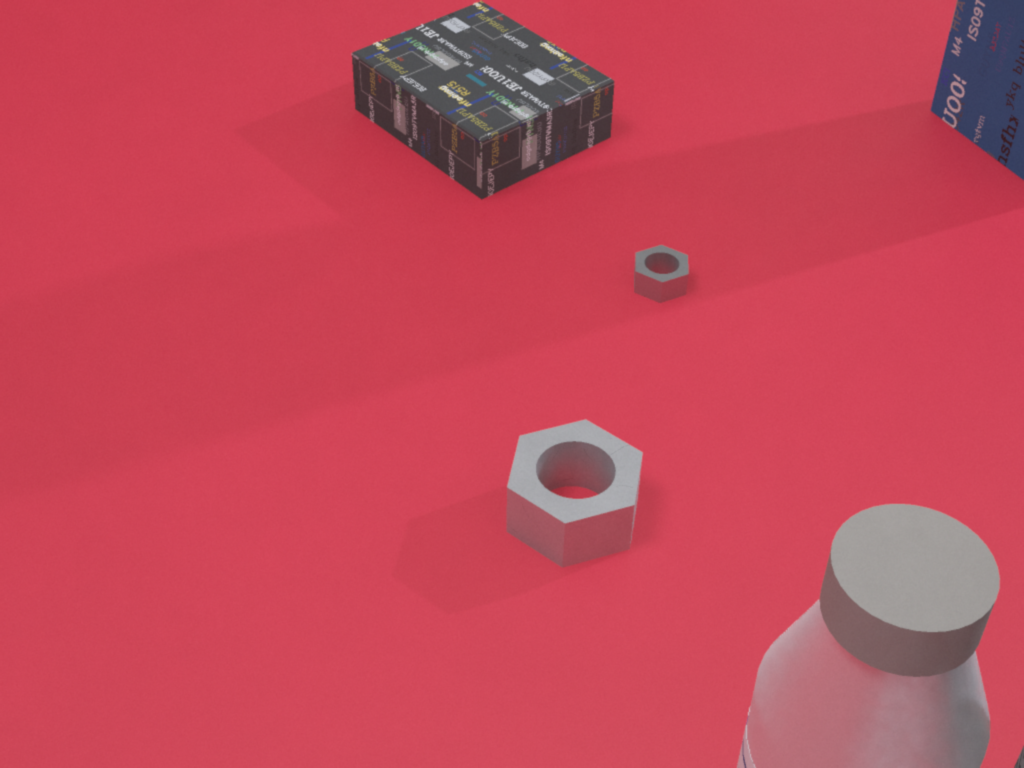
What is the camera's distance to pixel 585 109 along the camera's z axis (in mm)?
594

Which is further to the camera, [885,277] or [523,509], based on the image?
[885,277]

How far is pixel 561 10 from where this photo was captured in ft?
2.281

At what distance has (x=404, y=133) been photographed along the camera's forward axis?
0.605 m

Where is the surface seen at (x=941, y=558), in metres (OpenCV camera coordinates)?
(0.078, 0.032, 0.266)

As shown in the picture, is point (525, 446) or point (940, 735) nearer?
point (940, 735)

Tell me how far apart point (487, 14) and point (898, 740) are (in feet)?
1.424

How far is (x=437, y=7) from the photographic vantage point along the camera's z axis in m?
0.695

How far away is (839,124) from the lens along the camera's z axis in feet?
2.055

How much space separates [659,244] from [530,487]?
157 millimetres

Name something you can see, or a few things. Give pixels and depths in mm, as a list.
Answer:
- nut (575,466): 463 mm

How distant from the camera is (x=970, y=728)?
0.278m

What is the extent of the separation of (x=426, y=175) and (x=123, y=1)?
0.671 feet

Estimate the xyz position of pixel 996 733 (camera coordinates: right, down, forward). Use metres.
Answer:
(0.133, 0.096, 0.404)

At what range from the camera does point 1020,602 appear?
43.7 cm

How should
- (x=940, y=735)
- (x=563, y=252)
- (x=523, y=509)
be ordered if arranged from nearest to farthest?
1. (x=940, y=735)
2. (x=523, y=509)
3. (x=563, y=252)

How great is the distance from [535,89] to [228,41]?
16.5cm

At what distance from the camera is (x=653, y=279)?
532mm
